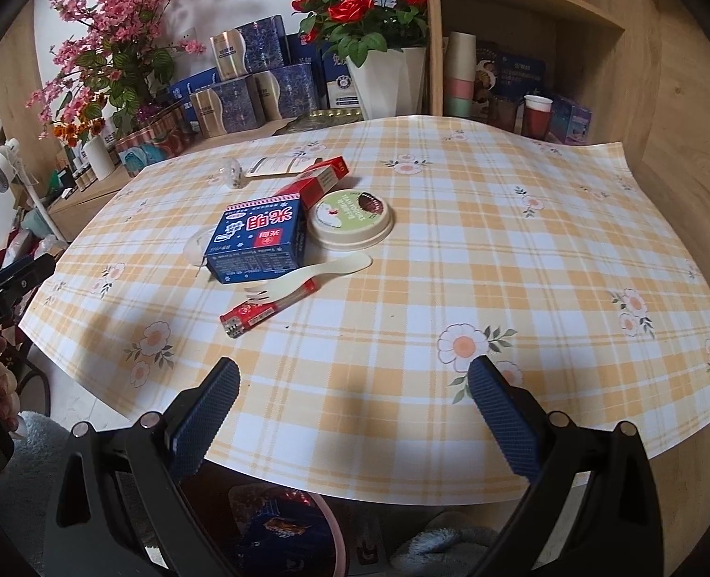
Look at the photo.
Prompt: Please report the distance between the lens and the white spork. Reply in plain English.
Response: The camera depth at the white spork is 9.1 inches.

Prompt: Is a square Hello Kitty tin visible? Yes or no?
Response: no

Prompt: Guess how far pixel (512, 348) is from the lens. Reply in plain English.
Response: Pixel (512, 348) is at a depth of 7.2 inches.

